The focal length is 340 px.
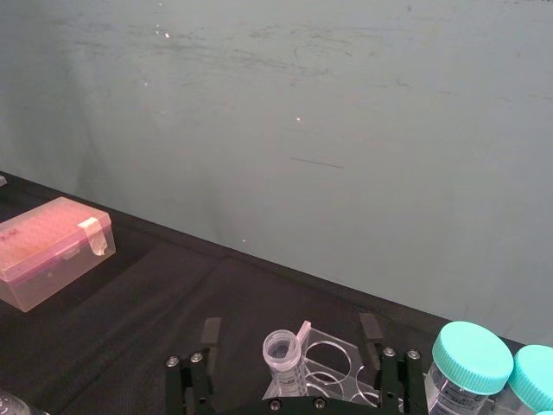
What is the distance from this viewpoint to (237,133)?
2.419ft

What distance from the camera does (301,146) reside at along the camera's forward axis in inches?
27.21

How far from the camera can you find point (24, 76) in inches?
36.39

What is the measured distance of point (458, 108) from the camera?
1.769 ft

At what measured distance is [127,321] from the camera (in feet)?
1.071

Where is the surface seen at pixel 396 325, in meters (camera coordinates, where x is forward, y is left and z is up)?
(0.333, -0.119, -0.116)

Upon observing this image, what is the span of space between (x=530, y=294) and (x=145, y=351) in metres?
0.686

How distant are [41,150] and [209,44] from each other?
735 millimetres

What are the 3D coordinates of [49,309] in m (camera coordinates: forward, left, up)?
(0.330, 0.221, -0.100)

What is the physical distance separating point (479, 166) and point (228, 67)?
0.496 meters

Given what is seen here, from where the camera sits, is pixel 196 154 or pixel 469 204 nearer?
pixel 469 204

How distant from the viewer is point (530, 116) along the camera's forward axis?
502 mm

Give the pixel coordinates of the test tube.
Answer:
(284, 357)

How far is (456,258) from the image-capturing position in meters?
0.665

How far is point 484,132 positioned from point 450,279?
0.310 meters

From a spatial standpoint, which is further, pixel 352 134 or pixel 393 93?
pixel 352 134

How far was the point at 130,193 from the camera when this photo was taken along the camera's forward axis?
0.980m
